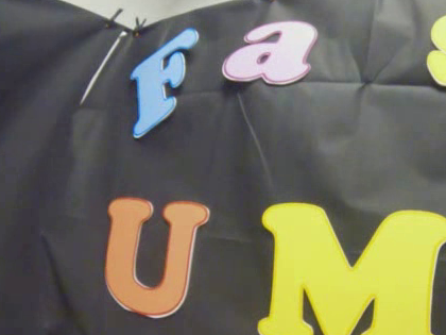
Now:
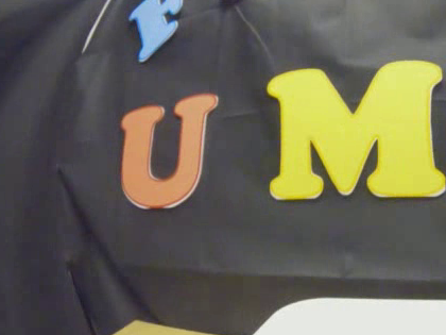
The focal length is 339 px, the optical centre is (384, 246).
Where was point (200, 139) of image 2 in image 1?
[188, 254]
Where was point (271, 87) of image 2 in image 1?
[266, 218]
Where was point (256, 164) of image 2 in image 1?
[245, 297]
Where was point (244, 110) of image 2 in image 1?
[236, 234]
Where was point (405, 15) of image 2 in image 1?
[421, 144]
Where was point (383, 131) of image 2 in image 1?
[382, 291]
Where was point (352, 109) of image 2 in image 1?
[351, 261]
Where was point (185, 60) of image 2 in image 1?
[180, 150]
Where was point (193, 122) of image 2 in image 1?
[182, 233]
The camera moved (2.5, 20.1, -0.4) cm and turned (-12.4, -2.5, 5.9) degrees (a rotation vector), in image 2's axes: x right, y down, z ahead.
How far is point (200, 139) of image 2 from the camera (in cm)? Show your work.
Match in image 1: (188, 254)
Lens distortion: too large to triangulate
Depth by eye: about 65.4 cm
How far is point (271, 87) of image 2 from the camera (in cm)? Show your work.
Match in image 1: (266, 218)
Lens distortion: too large to triangulate
Depth by eye: about 61.8 cm
